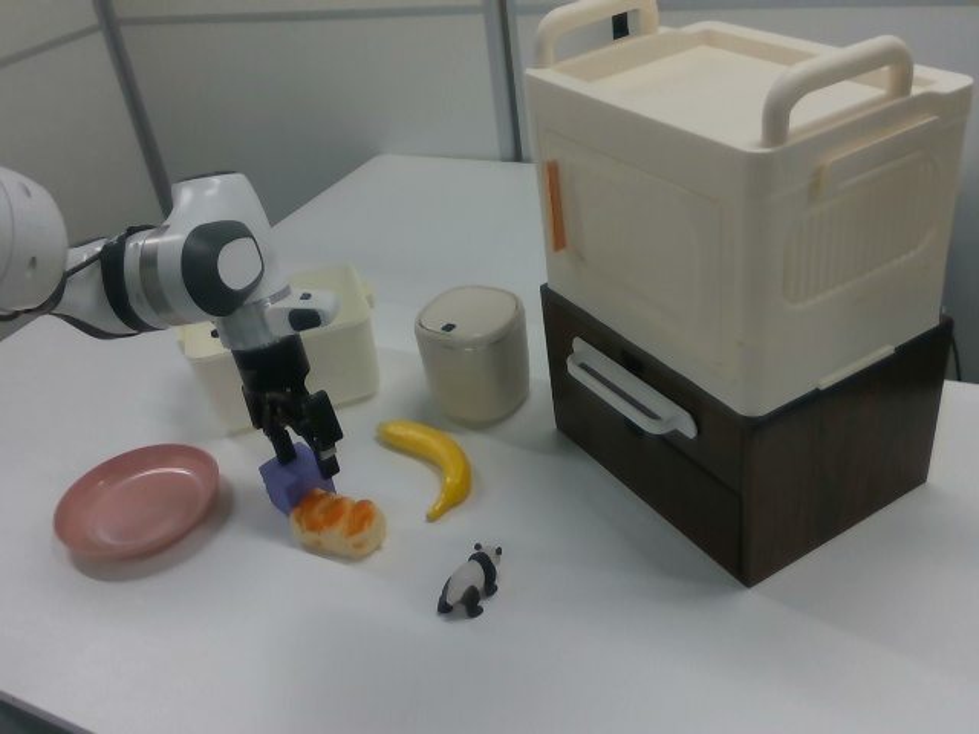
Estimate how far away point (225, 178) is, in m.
0.926
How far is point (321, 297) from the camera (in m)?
0.993
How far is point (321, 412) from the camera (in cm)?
99.6
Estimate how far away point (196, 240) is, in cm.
86.0
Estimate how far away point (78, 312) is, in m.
0.874
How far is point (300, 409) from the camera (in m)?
1.009
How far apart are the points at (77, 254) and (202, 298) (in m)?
0.132
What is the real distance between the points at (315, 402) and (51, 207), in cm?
37.3
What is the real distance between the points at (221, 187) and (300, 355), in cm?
19.9
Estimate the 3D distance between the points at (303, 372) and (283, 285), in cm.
9.7
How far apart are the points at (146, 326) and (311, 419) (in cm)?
19.5
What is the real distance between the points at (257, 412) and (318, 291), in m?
0.176
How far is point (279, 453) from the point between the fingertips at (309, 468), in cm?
4.7
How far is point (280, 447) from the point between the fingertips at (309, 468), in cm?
4.9
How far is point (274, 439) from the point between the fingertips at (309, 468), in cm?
5.6
